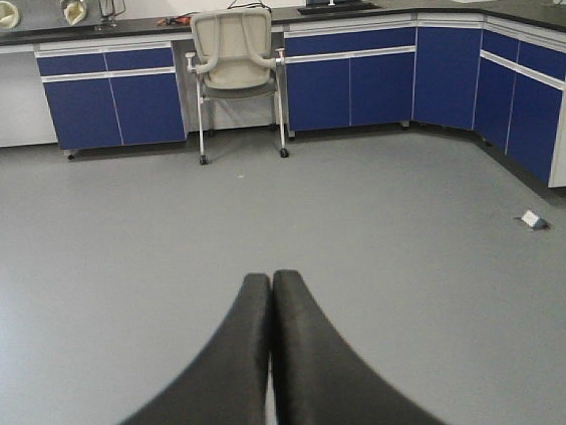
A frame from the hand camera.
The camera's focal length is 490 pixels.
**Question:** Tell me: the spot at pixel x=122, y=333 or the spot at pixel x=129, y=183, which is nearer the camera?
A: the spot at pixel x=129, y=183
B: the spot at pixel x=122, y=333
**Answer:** B

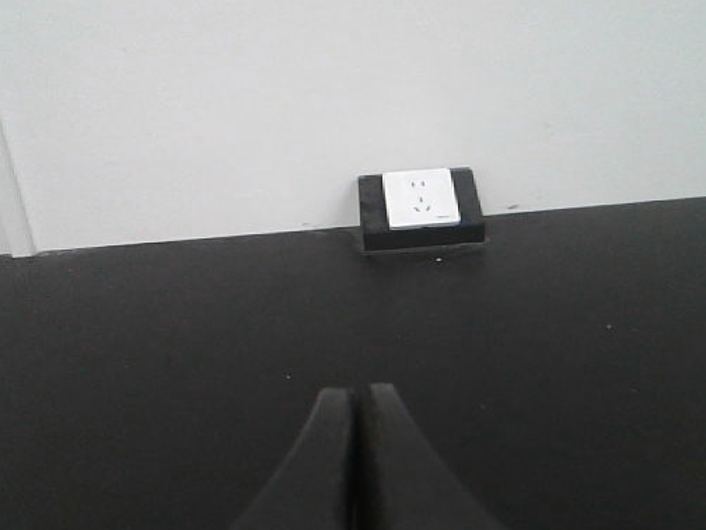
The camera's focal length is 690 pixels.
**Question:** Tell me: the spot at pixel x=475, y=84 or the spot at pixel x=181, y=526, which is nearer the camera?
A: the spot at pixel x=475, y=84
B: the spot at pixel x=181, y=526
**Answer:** B

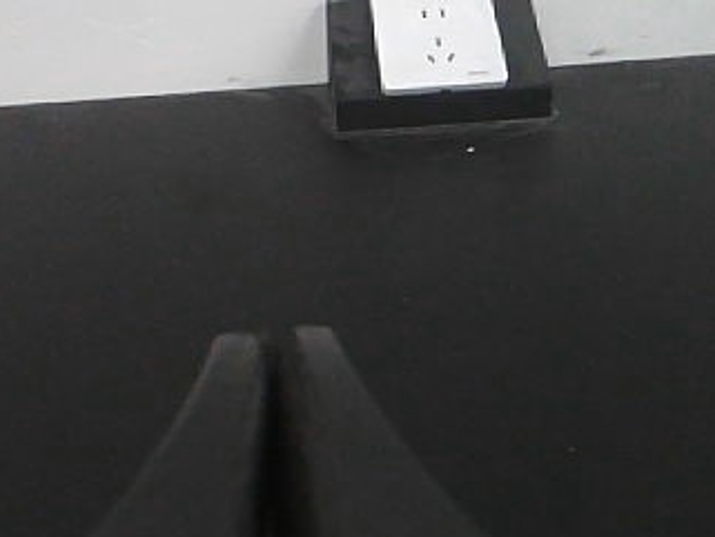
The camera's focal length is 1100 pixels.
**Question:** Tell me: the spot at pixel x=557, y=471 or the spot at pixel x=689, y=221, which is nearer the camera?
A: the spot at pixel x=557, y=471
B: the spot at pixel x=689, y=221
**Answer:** A

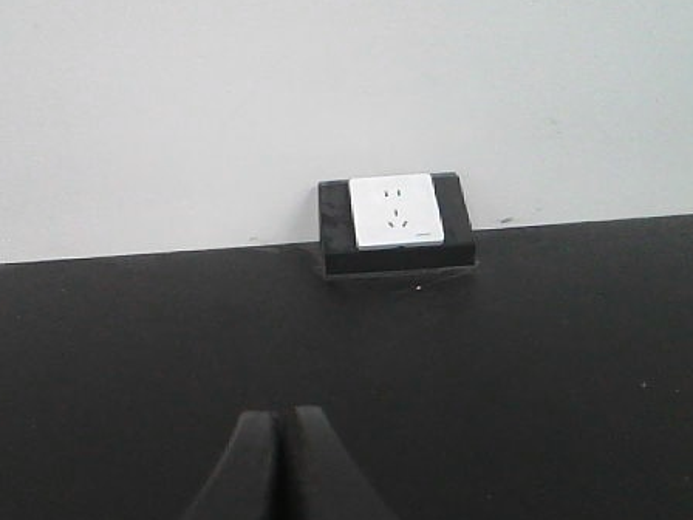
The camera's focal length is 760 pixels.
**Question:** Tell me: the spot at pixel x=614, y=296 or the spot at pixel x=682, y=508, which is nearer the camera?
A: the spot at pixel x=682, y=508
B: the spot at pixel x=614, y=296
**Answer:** A

